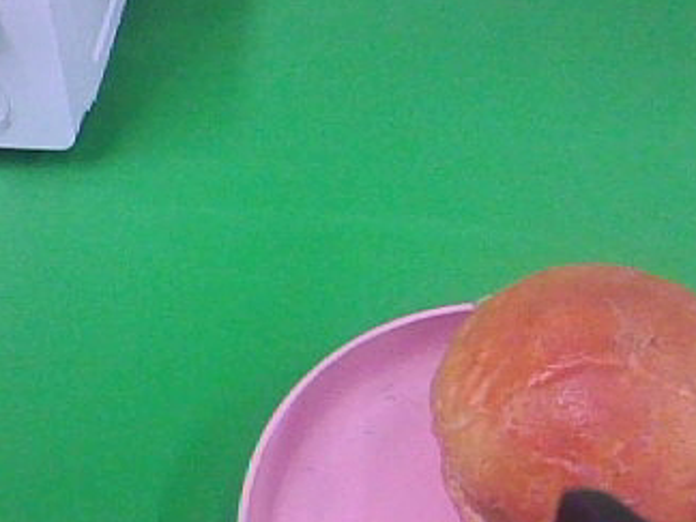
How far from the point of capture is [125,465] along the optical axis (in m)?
0.414

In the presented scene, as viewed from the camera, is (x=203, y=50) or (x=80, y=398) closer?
(x=80, y=398)

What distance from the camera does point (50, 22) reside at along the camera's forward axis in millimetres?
473

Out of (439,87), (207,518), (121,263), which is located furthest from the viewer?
(439,87)

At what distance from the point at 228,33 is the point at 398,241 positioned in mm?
192

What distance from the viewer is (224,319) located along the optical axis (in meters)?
0.468

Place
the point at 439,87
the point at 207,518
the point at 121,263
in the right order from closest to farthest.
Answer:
the point at 207,518
the point at 121,263
the point at 439,87

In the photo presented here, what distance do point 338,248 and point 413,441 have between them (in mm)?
118

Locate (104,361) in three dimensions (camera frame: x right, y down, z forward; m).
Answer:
(-0.104, 0.043, 0.449)

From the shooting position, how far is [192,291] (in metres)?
0.479

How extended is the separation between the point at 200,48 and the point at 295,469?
29.8 cm

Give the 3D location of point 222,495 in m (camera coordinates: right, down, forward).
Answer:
(-0.048, 0.090, 0.407)

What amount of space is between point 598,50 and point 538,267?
17.7cm

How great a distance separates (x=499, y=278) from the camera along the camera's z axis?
19.38 inches

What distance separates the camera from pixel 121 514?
39.9 centimetres

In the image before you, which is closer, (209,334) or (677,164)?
(209,334)

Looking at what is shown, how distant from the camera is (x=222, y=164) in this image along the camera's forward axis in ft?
1.772

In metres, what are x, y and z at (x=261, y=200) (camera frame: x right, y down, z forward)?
(-0.043, -0.029, 0.522)

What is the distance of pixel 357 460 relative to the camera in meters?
0.409

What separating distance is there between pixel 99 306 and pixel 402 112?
0.656 feet

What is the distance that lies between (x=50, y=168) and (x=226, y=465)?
20.1 centimetres

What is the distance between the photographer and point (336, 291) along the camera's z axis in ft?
1.584
